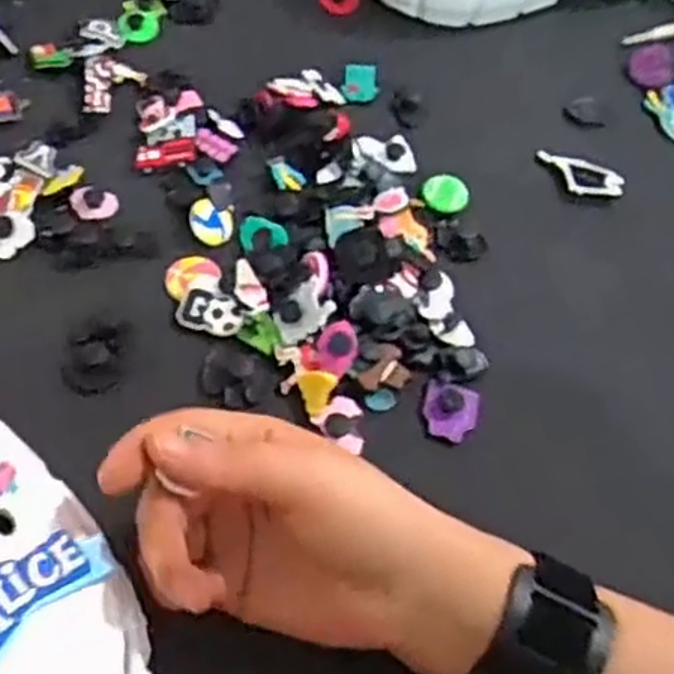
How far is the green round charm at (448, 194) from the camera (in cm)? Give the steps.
Endpoints: (420, 194), (470, 194)
Physical span ~ 2.7 cm
Apparent span = 470 - 420 = 50 px
Focal length ~ 890 px
Distance = focal length * physical span / apparent span = 890 * 2.7 / 50 = 48.1 cm
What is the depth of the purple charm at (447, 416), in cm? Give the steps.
Endpoints: (450, 382), (450, 444)
Physical span ~ 2.8 cm
Apparent span = 444 - 382 = 62 px
Distance = focal length * physical span / apparent span = 890 * 2.8 / 62 = 40.2 cm
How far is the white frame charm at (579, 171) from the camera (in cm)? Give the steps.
Endpoints: (537, 161), (625, 180)
Physical span ~ 5.0 cm
Apparent span = sqrt((625 - 537)**2 + (180 - 161)**2) = 90 px
Distance = focal length * physical span / apparent span = 890 * 5.0 / 90 = 49.4 cm
